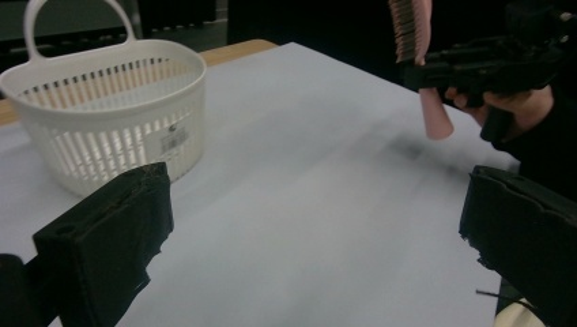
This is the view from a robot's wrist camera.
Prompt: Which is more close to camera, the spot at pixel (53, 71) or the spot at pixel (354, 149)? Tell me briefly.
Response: Closer: the spot at pixel (53, 71)

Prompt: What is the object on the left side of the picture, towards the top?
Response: A white plastic basket

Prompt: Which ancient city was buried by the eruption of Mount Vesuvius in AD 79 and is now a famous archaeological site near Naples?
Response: The city was Pompeii.

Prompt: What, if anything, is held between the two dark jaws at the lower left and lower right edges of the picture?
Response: Nothing

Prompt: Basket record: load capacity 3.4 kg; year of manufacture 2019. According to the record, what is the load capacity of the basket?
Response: The load capacity of the basket is 3.4 kg.

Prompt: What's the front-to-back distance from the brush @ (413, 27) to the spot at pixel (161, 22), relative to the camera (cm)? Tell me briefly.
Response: Roughly 203.4 cm.

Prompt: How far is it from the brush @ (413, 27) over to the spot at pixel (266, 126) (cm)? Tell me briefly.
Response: Somewhere around 21.3 cm.

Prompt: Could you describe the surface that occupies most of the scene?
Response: It is a flat, plain white tabletop or table covering.

